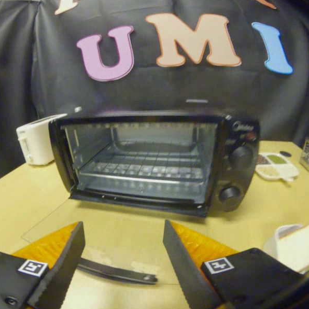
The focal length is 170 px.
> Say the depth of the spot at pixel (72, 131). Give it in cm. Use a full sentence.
The spot at pixel (72, 131) appears at a camera distance of 28.7 centimeters.
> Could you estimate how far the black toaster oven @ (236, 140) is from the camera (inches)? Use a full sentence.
The camera sees the black toaster oven @ (236, 140) at a depth of 8.3 inches.
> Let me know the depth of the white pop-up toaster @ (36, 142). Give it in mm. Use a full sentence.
The camera sees the white pop-up toaster @ (36, 142) at a depth of 472 millimeters.
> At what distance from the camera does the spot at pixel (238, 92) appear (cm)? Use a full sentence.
The camera sees the spot at pixel (238, 92) at a depth of 59.5 centimeters.
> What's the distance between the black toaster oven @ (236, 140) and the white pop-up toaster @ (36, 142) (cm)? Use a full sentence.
In the real scene, the black toaster oven @ (236, 140) and the white pop-up toaster @ (36, 142) are separated by 56.7 centimeters, point to point.
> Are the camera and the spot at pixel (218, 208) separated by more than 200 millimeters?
yes
